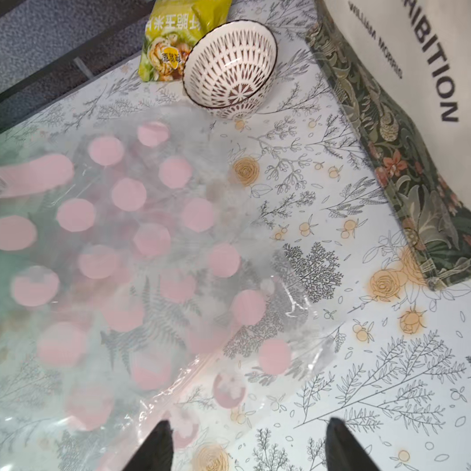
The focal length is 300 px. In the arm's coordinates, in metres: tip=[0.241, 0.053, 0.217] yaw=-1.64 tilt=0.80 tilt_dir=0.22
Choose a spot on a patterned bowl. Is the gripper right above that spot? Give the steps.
Patterned bowl: at (228, 78)
Going straight down, the gripper lands at: (308, 389)
Error right in the picture ~ -0.081 m
Error up in the picture ~ 0.354 m
Picture right, in the arm's axes = (cos(yaw), sin(yaw)) = (cos(-1.64), sin(-1.64)) = (-0.069, -0.998)
Picture up, in the arm's axes = (-sin(yaw), cos(yaw)) = (0.998, -0.069)
Move = error right * picture right + error up * picture up = -0.081 * (-0.069, -0.998) + 0.354 * (0.998, -0.069) = (0.359, 0.056) m
Target = tip + move = (0.241, 0.053) + (0.359, 0.056) = (0.600, 0.109) m
Distance to move = sqrt(0.359**2 + 0.056**2) = 0.363 m
Lined up (within 0.02 m)? 0.363 >= 0.02, so no
